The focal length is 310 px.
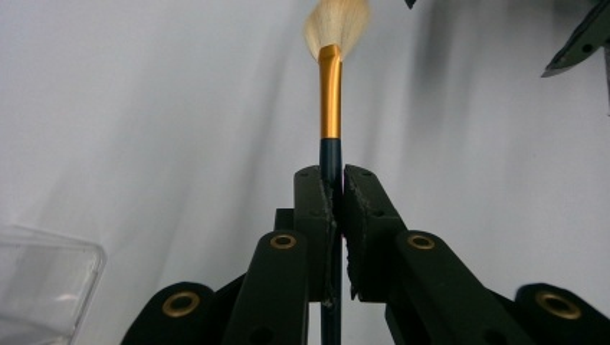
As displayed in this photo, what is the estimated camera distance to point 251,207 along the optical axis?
0.578 ft

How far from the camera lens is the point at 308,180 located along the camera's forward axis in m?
0.09

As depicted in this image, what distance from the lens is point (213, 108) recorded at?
7.55 inches

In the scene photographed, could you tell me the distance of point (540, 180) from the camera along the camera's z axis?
0.622 feet

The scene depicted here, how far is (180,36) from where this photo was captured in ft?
0.67

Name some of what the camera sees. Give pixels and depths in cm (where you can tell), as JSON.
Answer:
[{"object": "clear plastic container", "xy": [43, 281]}, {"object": "brush", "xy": [330, 92], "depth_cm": 9.3}]

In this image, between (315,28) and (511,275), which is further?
(511,275)

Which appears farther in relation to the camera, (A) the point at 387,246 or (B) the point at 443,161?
(B) the point at 443,161

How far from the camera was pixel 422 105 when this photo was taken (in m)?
0.20

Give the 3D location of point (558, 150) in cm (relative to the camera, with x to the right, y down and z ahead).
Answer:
(16.0, -1.4, 19.6)

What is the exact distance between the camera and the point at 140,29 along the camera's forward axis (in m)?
0.21

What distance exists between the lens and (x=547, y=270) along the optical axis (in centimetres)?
17.5

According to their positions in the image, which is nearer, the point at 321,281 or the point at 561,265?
the point at 321,281

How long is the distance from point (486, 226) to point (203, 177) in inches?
6.55

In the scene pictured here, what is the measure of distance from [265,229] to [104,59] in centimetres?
15.1

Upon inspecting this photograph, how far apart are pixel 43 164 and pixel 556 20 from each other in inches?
13.79

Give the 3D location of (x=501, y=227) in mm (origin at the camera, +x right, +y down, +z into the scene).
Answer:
(114, 32, 180)
